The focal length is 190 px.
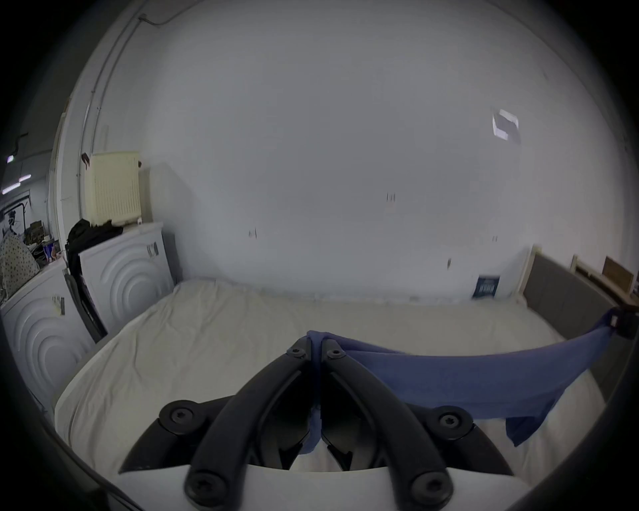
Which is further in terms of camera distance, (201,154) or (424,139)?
(201,154)

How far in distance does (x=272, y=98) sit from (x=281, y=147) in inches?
10.50

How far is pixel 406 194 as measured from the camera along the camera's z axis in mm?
726

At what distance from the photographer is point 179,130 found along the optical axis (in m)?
0.764

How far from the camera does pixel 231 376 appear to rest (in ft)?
1.342

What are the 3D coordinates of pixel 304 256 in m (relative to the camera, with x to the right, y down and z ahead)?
(-0.072, 0.002, 0.894)

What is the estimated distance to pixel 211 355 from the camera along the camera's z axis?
0.466 meters

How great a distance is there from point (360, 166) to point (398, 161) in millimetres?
168

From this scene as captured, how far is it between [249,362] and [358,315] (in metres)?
0.437

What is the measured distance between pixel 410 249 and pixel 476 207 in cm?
40.3

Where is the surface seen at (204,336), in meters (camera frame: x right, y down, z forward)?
(-0.396, 0.276, 0.535)

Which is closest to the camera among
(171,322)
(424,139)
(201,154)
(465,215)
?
(171,322)

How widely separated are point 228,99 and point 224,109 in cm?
5.8

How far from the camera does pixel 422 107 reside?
1.898 feet

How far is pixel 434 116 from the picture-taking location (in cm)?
58.1

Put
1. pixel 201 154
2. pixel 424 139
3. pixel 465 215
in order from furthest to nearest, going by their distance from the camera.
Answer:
1. pixel 201 154
2. pixel 465 215
3. pixel 424 139

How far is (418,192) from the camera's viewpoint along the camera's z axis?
71.4cm

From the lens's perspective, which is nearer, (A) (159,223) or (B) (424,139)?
(B) (424,139)

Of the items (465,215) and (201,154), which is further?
(201,154)

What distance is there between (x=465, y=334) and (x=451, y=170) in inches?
27.03

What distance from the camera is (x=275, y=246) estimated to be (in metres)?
0.903

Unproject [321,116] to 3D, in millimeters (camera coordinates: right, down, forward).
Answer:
(6, -597, 670)

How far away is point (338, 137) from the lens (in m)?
0.693
